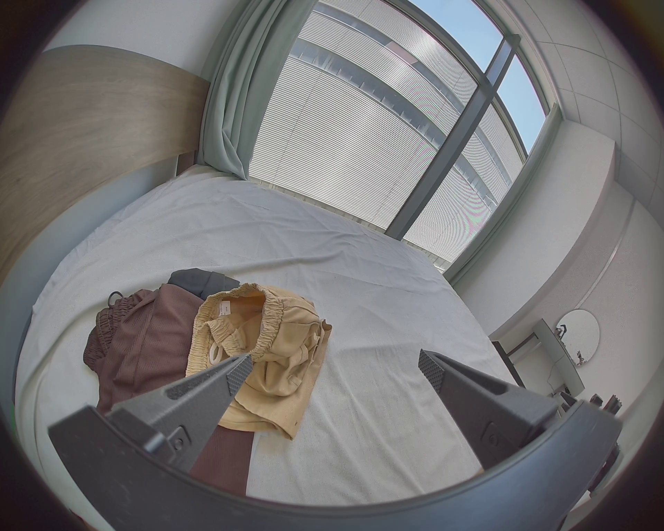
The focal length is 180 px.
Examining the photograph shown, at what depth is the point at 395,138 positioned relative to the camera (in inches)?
41.93

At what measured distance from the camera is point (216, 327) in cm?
23.9

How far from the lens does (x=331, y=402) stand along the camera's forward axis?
307mm

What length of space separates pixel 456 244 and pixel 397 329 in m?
1.69

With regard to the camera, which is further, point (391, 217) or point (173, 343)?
point (391, 217)

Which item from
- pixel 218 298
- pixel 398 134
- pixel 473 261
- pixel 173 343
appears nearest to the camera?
pixel 173 343

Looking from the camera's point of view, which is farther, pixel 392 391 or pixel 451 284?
pixel 451 284

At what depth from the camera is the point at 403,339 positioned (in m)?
0.54

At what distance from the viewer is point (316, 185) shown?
1.18 meters

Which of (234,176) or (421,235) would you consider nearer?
(234,176)

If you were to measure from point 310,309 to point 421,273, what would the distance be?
3.408 feet

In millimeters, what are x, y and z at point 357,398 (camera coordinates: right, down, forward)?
(55, 288, 334)

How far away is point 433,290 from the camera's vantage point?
100.8cm

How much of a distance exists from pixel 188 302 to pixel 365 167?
1289 millimetres

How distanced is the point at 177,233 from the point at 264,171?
2.606 ft

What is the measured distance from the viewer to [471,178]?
4.131 feet

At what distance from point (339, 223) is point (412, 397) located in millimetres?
955

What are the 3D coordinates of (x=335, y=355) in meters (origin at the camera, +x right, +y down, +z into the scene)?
(0.008, 0.211, 0.397)

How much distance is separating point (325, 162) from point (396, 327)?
106.6 centimetres

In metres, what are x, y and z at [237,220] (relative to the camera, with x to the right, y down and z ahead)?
(-0.348, -0.167, 0.605)

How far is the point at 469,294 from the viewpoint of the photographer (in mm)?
1722

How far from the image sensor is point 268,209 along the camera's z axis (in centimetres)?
80.1

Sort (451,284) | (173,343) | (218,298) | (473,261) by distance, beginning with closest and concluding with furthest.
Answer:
(173,343) < (218,298) < (473,261) < (451,284)
